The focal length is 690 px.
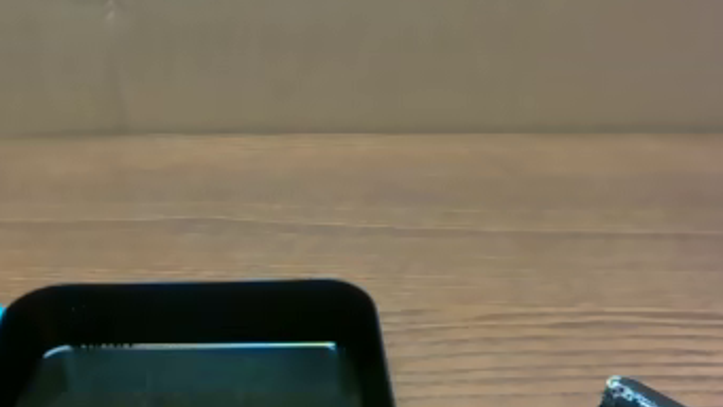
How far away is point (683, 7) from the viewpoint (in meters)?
0.598

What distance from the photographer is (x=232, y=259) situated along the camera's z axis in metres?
0.453

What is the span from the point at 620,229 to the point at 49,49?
0.483 m

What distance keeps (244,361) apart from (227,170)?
9.17 inches

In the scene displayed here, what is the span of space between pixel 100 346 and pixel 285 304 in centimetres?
10.6

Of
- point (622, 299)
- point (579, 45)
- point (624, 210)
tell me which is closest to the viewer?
point (622, 299)

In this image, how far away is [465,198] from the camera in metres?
0.538

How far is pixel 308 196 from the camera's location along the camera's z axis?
1.748ft

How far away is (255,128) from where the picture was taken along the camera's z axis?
0.630 metres

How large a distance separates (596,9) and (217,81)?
0.326m

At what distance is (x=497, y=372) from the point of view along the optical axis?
375 millimetres

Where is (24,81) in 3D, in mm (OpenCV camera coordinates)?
(-309, -111, 589)

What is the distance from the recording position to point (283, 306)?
0.367 metres

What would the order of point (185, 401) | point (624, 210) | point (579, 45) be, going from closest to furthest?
point (185, 401), point (624, 210), point (579, 45)

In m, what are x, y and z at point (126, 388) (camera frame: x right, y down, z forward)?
(-0.120, 0.095, 0.342)

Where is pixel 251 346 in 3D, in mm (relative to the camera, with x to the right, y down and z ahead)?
(-61, 78, 376)

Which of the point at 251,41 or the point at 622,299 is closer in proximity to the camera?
the point at 622,299

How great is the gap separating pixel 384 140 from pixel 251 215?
17.0cm

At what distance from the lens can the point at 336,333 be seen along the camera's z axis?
0.374m

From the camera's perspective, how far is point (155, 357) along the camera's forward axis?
36.5 cm

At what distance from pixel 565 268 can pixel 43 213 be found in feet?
1.216

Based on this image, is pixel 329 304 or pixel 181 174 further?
pixel 181 174

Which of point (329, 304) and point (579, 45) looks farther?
point (579, 45)
